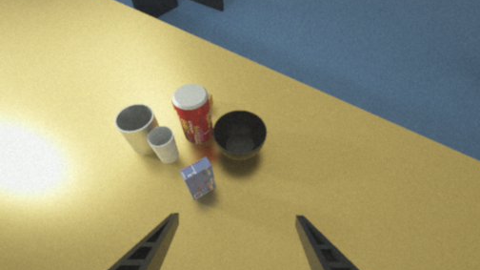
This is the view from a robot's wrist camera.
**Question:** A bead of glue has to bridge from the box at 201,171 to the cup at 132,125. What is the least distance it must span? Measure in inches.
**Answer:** 4.8 inches

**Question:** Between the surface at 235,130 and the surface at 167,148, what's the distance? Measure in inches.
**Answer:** 6.2 inches

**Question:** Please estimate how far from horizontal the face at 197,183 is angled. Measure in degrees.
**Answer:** 90 deg

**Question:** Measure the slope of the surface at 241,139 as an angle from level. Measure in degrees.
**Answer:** 1 deg

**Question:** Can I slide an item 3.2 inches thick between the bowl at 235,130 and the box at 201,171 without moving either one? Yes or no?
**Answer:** no

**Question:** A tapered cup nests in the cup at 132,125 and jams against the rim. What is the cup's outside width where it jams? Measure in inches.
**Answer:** 2.6 inches

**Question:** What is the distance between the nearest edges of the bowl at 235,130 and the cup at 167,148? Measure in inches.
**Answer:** 2.9 inches

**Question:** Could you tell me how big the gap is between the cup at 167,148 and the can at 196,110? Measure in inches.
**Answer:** 1.0 inches

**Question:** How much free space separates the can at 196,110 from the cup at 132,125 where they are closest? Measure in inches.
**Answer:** 1.7 inches

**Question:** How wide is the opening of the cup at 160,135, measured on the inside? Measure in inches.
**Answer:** 1.7 inches

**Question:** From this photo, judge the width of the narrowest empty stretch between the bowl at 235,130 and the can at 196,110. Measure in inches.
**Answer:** 0.5 inches

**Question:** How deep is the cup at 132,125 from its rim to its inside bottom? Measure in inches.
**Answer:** 3.2 inches

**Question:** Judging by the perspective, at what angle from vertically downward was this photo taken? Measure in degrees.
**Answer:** 35 deg

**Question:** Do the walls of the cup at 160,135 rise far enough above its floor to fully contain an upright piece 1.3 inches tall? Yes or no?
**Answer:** yes

